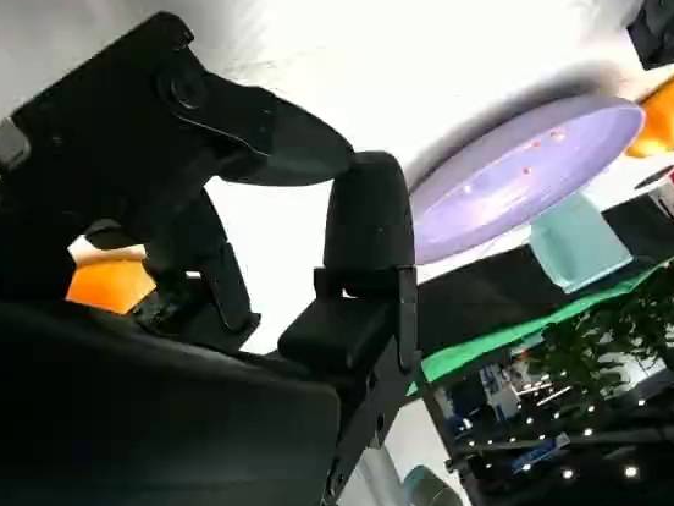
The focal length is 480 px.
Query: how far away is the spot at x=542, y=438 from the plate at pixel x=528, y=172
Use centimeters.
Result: 524.3 centimeters
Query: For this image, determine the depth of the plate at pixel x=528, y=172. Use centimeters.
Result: 37.7 centimeters
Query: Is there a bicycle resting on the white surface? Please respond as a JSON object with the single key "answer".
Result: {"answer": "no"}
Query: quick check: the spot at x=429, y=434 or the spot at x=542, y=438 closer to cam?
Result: the spot at x=429, y=434
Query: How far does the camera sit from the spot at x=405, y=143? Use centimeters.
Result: 25.6 centimeters
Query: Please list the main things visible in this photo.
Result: Black gripper, purple plate, pale teal container, orange objects, green strip, foliage, lights
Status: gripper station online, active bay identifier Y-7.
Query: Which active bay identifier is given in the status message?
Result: The active bay identifier is Y-7.
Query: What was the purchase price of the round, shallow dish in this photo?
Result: Cannot be determined from the photo.
